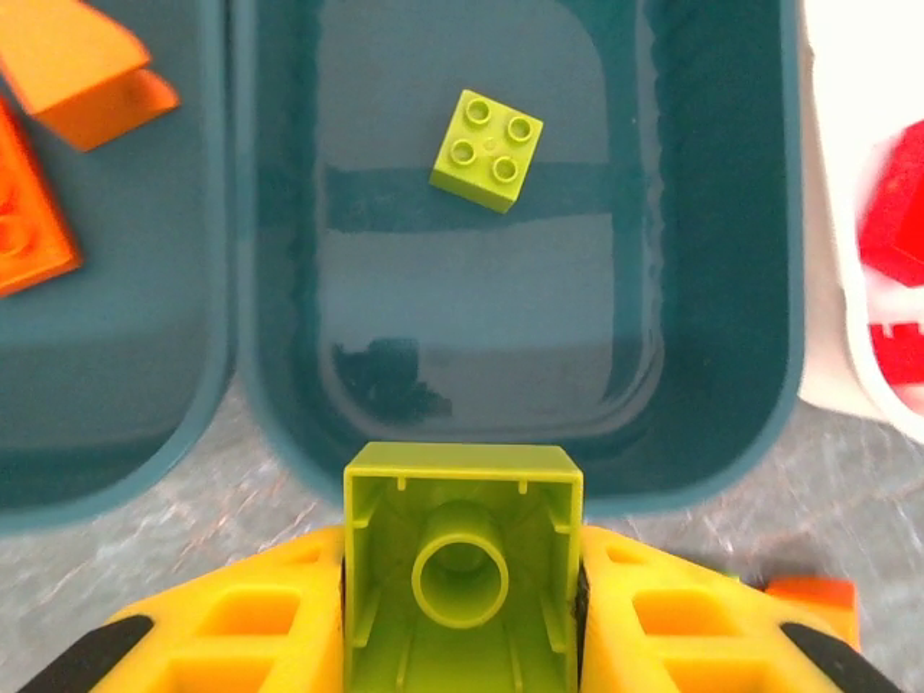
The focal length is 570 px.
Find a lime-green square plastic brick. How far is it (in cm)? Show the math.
Position in the image: (488, 145)
Edge pixels: (468, 198), (505, 105)
Span in the image = sqrt((505 - 468)^2 + (198 - 105)^2) = 100 px
True span ≈ 3.5 cm
Distance from the camera = focal length * true span / span in the image = 570 * 3.5 / 100 = 19.9 cm
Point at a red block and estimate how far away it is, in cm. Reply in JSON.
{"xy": [892, 223], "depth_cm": 23.0}
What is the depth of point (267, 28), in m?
0.16
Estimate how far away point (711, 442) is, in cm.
18.3
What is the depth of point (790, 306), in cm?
16.8
